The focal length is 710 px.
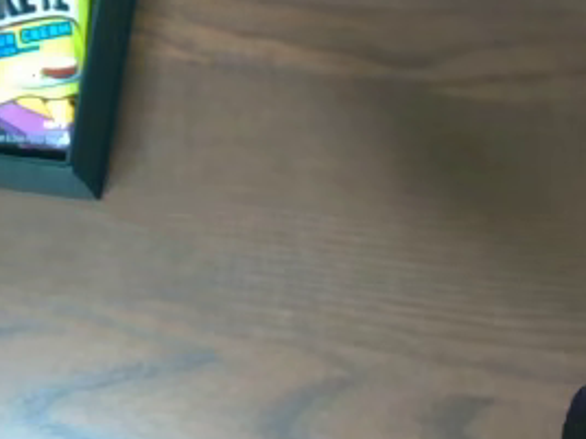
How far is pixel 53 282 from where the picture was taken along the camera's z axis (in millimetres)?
411

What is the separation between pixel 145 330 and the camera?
0.411m

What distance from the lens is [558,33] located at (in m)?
0.473

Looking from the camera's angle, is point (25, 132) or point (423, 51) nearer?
point (25, 132)

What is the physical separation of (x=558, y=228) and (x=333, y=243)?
0.446ft

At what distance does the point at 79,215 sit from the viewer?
42.0 centimetres

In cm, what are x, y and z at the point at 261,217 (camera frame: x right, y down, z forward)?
(-2.0, -0.2, 43.1)

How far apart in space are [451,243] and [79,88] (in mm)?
235

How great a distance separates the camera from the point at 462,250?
439 millimetres

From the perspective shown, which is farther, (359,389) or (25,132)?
(359,389)

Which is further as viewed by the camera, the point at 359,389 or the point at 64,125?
the point at 359,389

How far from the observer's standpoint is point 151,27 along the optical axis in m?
0.447

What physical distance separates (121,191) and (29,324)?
96mm

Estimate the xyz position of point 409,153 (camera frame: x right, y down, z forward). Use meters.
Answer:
(0.071, -0.041, 0.448)

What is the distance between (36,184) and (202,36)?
14.5 centimetres

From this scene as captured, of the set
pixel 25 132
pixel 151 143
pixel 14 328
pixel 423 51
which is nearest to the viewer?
pixel 25 132

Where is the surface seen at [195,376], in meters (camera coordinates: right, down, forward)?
(-0.057, 0.090, 0.410)

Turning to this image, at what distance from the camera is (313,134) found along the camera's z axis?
0.444m

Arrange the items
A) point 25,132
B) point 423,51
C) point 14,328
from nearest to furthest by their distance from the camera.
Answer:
point 25,132
point 14,328
point 423,51

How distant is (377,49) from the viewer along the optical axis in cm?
45.9

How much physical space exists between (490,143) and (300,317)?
0.161 metres

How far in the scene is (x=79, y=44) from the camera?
37.7 centimetres

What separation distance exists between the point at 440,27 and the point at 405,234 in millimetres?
139
